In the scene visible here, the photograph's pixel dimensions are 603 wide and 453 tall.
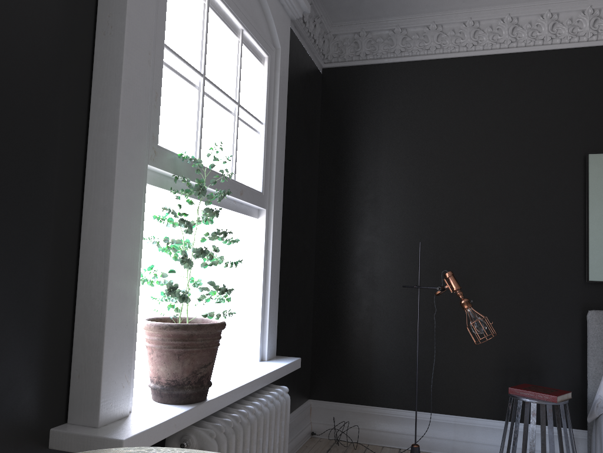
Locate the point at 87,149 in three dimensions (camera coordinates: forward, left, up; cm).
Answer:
(194, 80, 32)

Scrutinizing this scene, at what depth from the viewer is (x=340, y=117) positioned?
505 centimetres

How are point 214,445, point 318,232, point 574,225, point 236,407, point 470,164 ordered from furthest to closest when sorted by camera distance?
point 318,232, point 470,164, point 574,225, point 236,407, point 214,445

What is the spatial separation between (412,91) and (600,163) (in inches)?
67.5

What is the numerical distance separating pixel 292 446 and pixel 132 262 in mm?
2856

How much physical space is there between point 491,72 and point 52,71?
3964 millimetres

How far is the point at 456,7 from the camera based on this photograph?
4652mm

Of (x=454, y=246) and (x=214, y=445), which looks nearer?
(x=214, y=445)

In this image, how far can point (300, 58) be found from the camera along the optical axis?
4469 millimetres

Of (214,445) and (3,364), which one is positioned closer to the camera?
(3,364)

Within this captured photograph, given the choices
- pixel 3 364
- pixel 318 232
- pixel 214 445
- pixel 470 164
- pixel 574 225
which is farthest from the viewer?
pixel 318 232

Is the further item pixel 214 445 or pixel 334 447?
pixel 334 447

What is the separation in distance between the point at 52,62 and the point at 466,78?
387 cm

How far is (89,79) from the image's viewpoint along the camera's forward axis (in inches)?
77.2

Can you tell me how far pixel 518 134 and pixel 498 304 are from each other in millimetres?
1494

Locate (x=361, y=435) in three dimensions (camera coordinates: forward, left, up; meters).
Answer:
(4.70, -0.54, -1.78)

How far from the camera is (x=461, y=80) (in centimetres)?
475

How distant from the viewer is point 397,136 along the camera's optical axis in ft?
16.0

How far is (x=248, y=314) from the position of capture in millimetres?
3411

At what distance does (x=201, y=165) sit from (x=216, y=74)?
0.74 meters

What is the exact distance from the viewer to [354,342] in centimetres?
483

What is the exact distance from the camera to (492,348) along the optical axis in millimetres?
4478

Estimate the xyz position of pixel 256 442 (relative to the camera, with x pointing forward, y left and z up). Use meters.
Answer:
(2.57, 0.22, -1.01)
